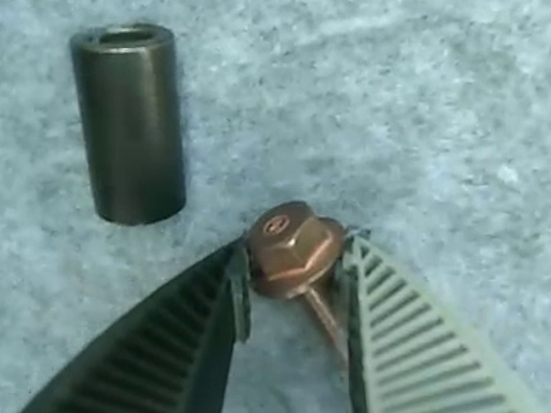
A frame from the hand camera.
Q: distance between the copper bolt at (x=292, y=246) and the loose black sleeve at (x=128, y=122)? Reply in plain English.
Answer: A string stretched from the copper bolt at (x=292, y=246) to the loose black sleeve at (x=128, y=122) would measure 36 mm.
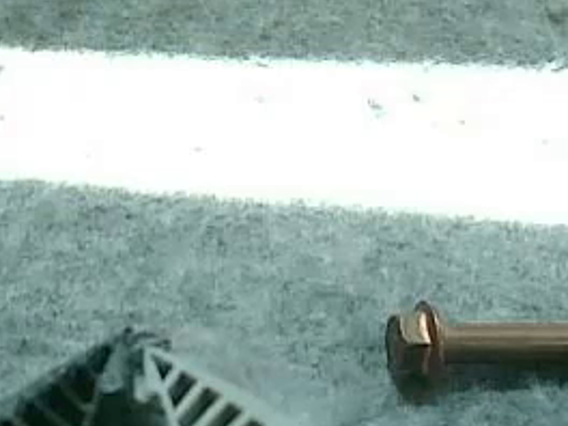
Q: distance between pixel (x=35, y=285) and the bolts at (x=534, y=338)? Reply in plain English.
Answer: A string stretched from pixel (x=35, y=285) to the bolts at (x=534, y=338) would measure 125 mm.
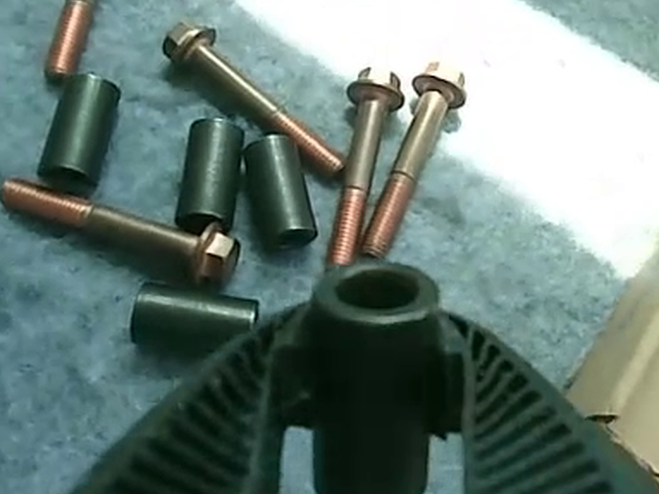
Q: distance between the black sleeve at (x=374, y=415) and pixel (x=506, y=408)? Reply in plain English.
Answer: A string stretched from the black sleeve at (x=374, y=415) to pixel (x=506, y=408) would measure 22 mm.
